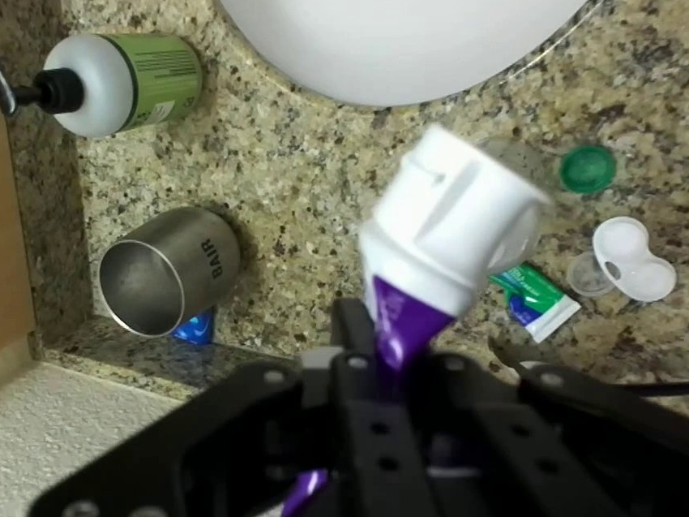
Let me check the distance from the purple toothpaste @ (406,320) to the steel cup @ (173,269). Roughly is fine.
~31 cm
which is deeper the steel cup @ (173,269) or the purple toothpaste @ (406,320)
The steel cup
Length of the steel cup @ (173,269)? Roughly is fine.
~12 cm
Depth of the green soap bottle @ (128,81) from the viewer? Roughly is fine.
~39 cm
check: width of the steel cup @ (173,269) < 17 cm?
Yes
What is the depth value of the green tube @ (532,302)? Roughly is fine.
~42 cm
